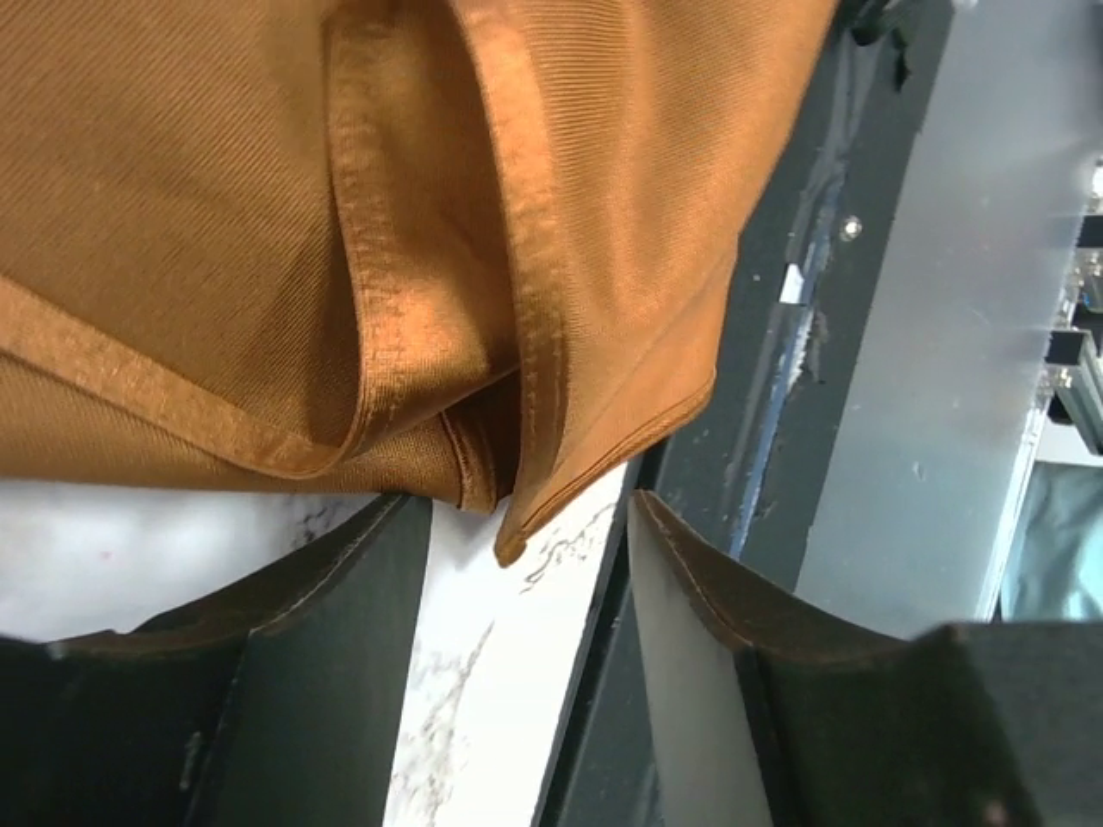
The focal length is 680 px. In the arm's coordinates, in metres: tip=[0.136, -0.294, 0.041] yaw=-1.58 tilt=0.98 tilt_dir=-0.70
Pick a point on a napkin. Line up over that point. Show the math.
Napkin: pixel (431, 224)
Spot straight below the gripper: (527, 506)
Offset right in the picture ≈ -0.028 m
Offset up in the picture ≈ 0.058 m
Picture right, in the arm's axes = (cos(yaw), sin(yaw)) = (cos(-1.58), sin(-1.58)) = (-0.009, -1.000)
Picture up, in the arm's axes = (-sin(yaw), cos(yaw)) = (1.000, -0.009)
Move = offset right × picture right + offset up × picture up = -0.028 × (-0.009, -1.000) + 0.058 × (1.000, -0.009) = (0.058, 0.027) m
Target = tip + move = (0.136, -0.294) + (0.058, 0.027) = (0.194, -0.267) m
Length of the move = √(0.058² + 0.027²) = 0.064 m
Lined up before moving (within 0.02 m)? 0.064 ≥ 0.02, so no
